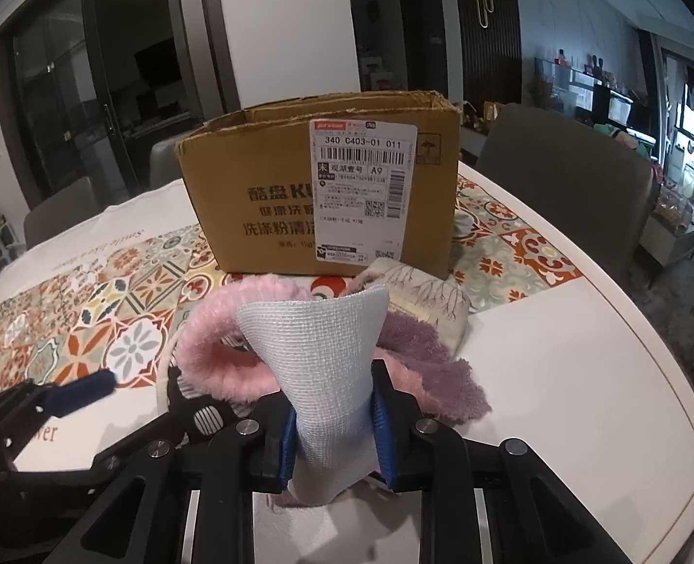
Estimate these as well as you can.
Guess how far the surface at (151, 311) is from the lens. In inches, please. Answer: 10.7 inches
Tell me the distance between the camera and the surface at (244, 368). In inches, please. Answer: 5.5 inches
How long would a straight line from the beige printed cloth at (428, 295) to the white gauze cloth at (326, 344) be, in inches? Answer: 6.0 inches
Verify: the open cardboard box at (316, 203) has smaller depth from the camera than the surface at (111, 213). Answer: Yes
I'd like the distance from the camera to the mauve towel at (433, 364). In inches, please. Answer: 6.6 inches
